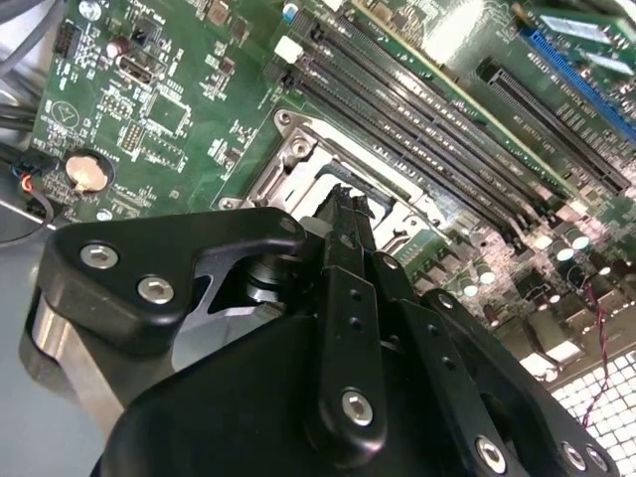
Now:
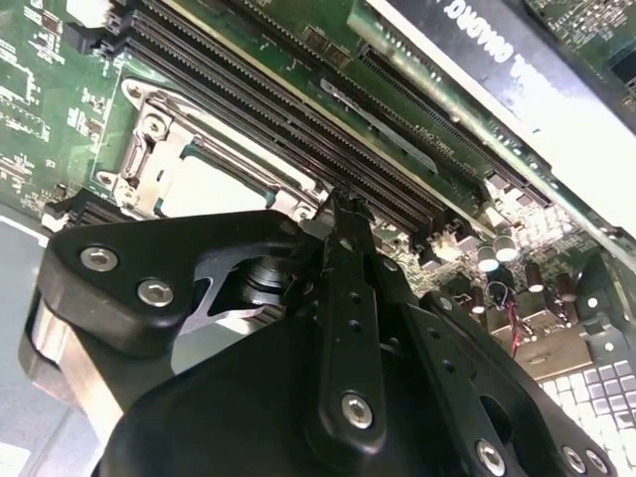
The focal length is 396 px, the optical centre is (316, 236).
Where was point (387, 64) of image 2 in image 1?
[508, 88]
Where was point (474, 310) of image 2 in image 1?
[551, 299]
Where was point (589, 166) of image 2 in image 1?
out of view
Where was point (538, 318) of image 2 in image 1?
[606, 299]
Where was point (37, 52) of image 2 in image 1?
[203, 91]
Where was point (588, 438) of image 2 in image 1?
on the gripper
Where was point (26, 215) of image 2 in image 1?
hidden
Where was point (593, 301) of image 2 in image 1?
out of view
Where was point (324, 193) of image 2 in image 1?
[431, 202]
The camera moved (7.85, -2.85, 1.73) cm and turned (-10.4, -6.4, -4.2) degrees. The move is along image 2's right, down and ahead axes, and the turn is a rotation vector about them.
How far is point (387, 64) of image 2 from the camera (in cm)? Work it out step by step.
Match in image 1: (508, 88)
Lens distortion: small
Without the rotation = (508, 88) rotated by (10.4, 6.4, 4.2) degrees = (603, 4)
Shift in x = 603 - 387 = 216 px
Pixels from centre = 603 - 316 = 287 px
Depth = (focal length · move right - pixels from centre · move ahead) / shift = (396 · 7.85 - 287 · 1.73) / 216 = (3108.6 - 496.51) / 216 = 2612.09 / 216 = 12.1 cm
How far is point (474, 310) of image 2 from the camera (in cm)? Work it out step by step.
Match in image 1: (551, 299)
Lens distortion: small
Without the rotation = (551, 299) rotated by (10.4, 6.4, 4.2) degrees = (608, 248)
Shift in x = 608 - 474 = 134 px
Pixels from centre = 608 - 316 = 292 px
Depth = (focal length · move right - pixels from centre · move ahead) / shift = (396 · 7.85 - 292 · 1.73) / 134 = (3108.6 - 505.16) / 134 = 2603.44 / 134 = 19.4 cm
